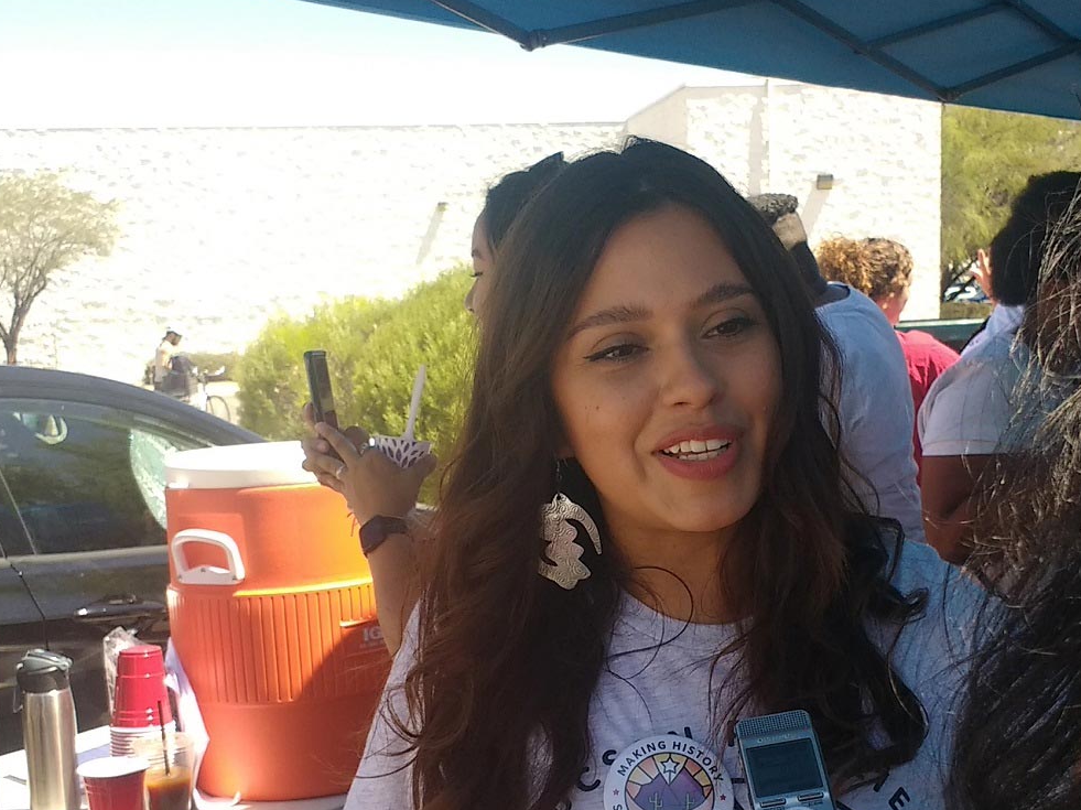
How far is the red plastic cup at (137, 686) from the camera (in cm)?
229.1
